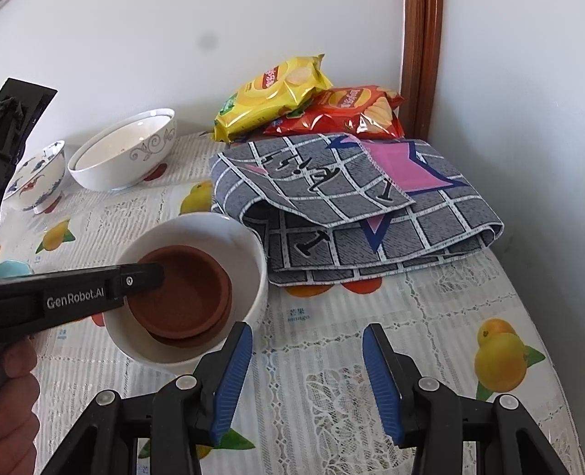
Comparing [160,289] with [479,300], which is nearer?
[160,289]

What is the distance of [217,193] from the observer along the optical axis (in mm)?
239

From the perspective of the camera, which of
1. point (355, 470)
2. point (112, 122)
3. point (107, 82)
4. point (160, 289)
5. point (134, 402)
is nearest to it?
point (134, 402)

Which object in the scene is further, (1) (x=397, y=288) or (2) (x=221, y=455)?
(1) (x=397, y=288)

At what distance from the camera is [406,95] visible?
48.4cm

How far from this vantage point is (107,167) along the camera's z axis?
1.009 feet

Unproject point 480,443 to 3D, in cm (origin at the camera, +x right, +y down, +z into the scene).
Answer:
(5.7, 6.1, 5.3)

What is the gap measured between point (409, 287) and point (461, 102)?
1.210 ft

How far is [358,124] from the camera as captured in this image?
335 mm

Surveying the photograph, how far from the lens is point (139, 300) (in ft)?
0.534

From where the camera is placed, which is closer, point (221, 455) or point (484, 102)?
point (221, 455)

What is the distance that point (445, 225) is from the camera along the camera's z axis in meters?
0.216

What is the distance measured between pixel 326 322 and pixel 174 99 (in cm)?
47.6

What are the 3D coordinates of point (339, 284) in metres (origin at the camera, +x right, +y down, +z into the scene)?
(0.038, 0.039, 0.228)

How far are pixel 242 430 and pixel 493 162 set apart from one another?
46.2cm

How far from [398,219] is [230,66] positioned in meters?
0.406

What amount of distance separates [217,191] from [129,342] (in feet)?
0.472

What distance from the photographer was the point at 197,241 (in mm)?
215

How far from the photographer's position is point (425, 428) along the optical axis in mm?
56

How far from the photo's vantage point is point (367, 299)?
0.707ft

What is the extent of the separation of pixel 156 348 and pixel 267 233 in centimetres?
12.9

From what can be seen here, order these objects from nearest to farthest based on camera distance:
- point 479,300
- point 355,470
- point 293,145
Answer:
point 355,470, point 479,300, point 293,145

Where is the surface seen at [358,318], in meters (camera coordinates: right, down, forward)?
(0.050, 0.061, 0.204)
